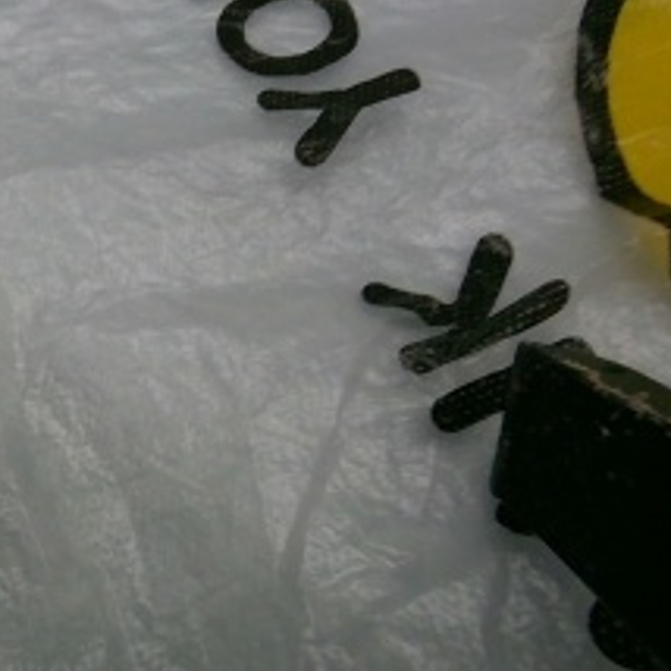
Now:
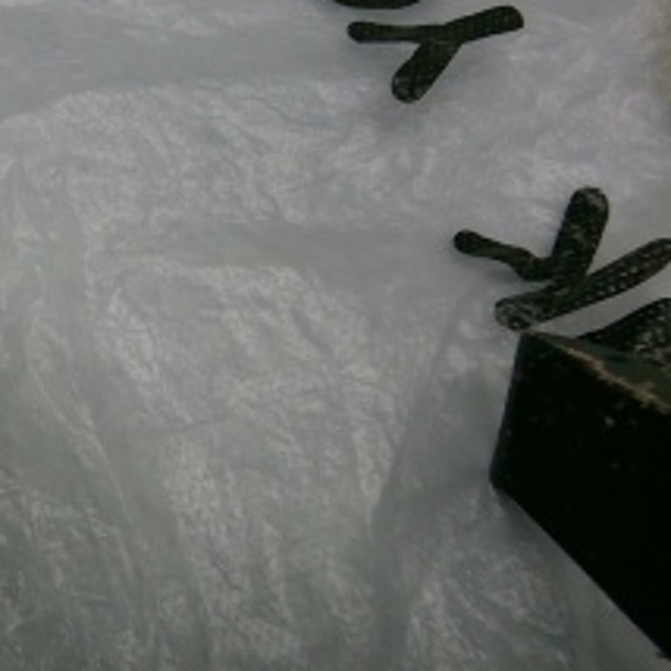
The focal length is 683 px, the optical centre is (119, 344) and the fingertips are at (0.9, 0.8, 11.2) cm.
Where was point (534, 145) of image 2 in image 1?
[439, 197]
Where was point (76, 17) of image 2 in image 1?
[9, 102]
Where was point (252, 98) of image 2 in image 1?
[167, 172]
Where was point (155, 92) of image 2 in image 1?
[78, 172]
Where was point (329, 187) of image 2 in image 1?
[242, 250]
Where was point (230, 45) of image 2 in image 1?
[150, 121]
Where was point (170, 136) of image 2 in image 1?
[93, 213]
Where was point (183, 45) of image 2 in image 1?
[106, 123]
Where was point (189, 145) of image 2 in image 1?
[110, 220]
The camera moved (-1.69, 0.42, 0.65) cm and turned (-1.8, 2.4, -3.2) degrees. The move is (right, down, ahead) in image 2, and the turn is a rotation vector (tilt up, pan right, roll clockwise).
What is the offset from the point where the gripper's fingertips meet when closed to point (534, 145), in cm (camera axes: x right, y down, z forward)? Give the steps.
Match in image 1: (439, 197)
Lens distortion: small
Corrected for the turn = (439, 197) rotated by (1.8, -2.4, 3.2) degrees = (415, 195)
Shift in x = 415 − 534 = -119 px
Pixels from centre = 415 − 119 = 296 px
Depth = (focal length × move right − pixels from centre × move ahead) / shift = (683 × (-1.69) − 296 × 0.65) / (-119) = (-1154.27 − 192.4) / (-119) = -1346.67 / (-119) = 11.3 cm
Right of the camera = (x − centre x) × depth / focal length = (534 − 119) × 11.3 / 683 = 6.9 cm
Down from the camera = (y − centre y) × depth / focal length = (145 − 344) × 11.3 / 683 = -3.3 cm
From the fingertips = (right, down, depth) − fingertips = (6.9, -3.3, 11.3) − (0.9, 0.8, 11.2) = (6.0, -4.1, 0.1) cm
Between the fingers? no
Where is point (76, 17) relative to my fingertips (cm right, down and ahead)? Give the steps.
Match in image 1: (9, 102)
Lens distortion: small
Corrected for the turn = (9, 102) rotated by (1.8, -2.4, 3.2) degrees = (-7, 69)
Shift in x = -7 − 76 = -83 px
Pixels from centre = -7 − 119 = -126 px
Depth = (focal length × move right − pixels from centre × move ahead) / shift = (683 × (-1.69) − (-126) × 0.65) / (-83) = (-1154.27 − (-81.9)) / (-83) = -1072.37 / (-83) = 12.9 cm
Right of the camera = (x − centre x) × depth / focal length = (76 − 119) × 12.9 / 683 = -0.8 cm
Down from the camera = (y − centre y) × depth / focal length = (17 − 344) × 12.9 / 683 = -6.2 cm
From the fingertips = (right, down, depth) − fingertips = (-0.8, -6.2, 12.9) − (0.9, 0.8, 11.2) = (-1.7, -7.0, 1.7) cm
Between the fingers? no
